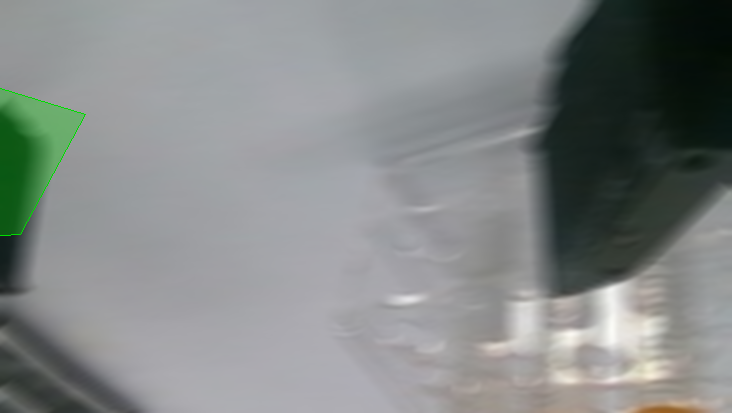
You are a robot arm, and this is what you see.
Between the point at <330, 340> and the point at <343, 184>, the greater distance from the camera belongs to the point at <330, 340>.
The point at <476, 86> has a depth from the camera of 24 centimetres.
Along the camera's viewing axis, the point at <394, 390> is 24 centimetres out.
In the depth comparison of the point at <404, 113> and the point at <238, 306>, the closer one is the point at <404, 113>.
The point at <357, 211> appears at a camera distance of 29 centimetres.
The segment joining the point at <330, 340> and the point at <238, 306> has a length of 5 centimetres.
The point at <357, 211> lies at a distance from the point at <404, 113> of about 5 centimetres.
